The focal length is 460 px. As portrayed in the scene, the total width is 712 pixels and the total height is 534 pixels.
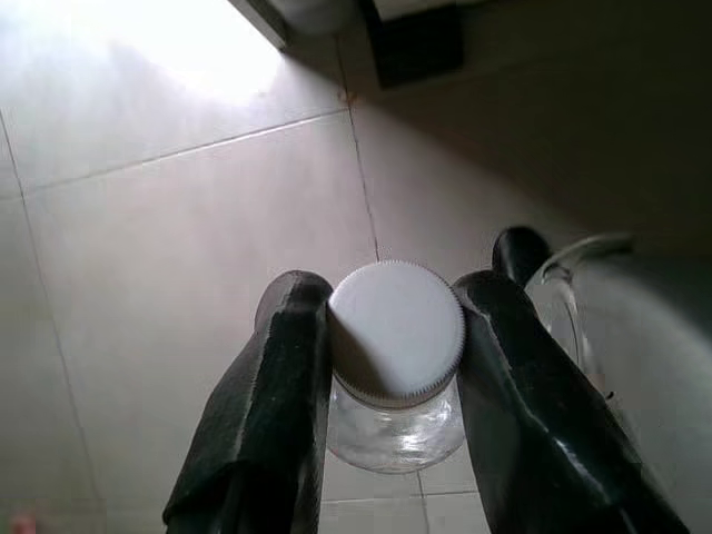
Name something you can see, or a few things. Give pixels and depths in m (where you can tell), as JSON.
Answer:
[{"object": "floor tiles", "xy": [168, 278], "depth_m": 0.708}, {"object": "white-lidded glass jar", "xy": [397, 374]}]

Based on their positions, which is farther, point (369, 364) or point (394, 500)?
point (394, 500)

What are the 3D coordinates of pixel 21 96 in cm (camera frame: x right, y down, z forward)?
(-53.4, -26.7, 71.2)

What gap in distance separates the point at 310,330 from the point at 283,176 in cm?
60.2

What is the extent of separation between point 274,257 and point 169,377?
0.906ft

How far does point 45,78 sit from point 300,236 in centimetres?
47.4

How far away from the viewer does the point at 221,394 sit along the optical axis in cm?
6.4

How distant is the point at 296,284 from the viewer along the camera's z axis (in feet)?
0.299

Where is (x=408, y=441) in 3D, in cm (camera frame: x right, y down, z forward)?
(1.1, 3.9, 10.1)

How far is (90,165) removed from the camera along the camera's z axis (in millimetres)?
706

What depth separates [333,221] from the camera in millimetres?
648

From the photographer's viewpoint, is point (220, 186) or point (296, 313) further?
point (220, 186)

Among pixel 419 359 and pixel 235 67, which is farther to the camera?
pixel 235 67

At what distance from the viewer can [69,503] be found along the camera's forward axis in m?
0.855

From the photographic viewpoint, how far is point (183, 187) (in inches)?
26.87

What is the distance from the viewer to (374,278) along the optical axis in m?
0.089

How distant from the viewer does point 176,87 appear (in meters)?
0.662

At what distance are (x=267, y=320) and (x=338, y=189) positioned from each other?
57.5 cm
